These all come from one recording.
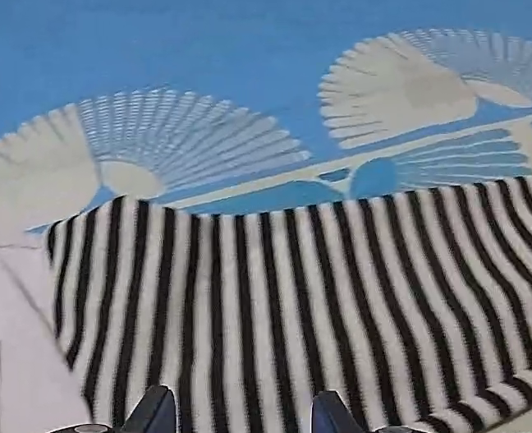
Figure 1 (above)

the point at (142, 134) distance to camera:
17.7 in.
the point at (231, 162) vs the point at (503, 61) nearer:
The point at (231, 162).
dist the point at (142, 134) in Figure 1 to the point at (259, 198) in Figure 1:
4.6 in.
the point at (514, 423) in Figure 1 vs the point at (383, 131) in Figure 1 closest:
The point at (514, 423) in Figure 1.
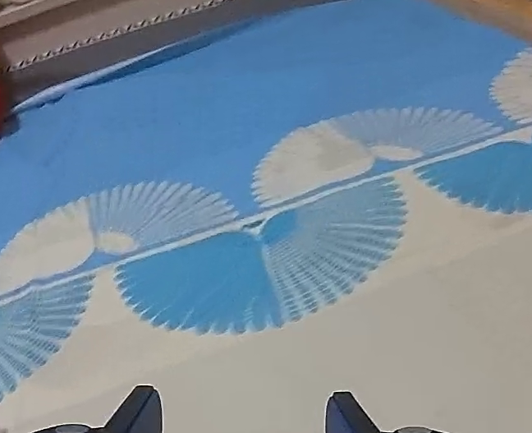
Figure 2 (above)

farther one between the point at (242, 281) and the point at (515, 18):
The point at (515, 18).
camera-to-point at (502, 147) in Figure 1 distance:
16.2 in.
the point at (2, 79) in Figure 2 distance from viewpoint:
49.4 in.
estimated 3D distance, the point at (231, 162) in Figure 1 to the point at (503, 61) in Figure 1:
10.4 in.
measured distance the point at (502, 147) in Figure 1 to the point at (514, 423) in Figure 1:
8.5 in.
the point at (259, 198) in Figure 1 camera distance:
15.3 in.
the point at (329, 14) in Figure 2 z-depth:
42.9 in.
